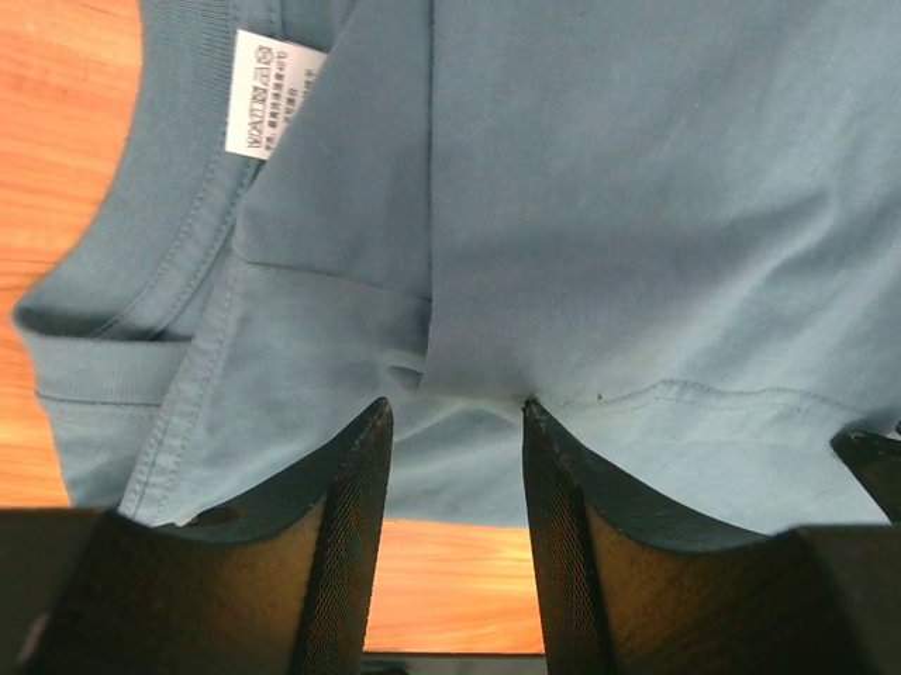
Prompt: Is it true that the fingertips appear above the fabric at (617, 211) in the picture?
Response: no

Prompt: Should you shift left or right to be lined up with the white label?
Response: left

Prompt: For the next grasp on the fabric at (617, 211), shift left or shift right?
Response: right

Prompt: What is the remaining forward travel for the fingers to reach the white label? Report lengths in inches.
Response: 1.5

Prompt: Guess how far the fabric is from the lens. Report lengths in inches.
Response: 5.9

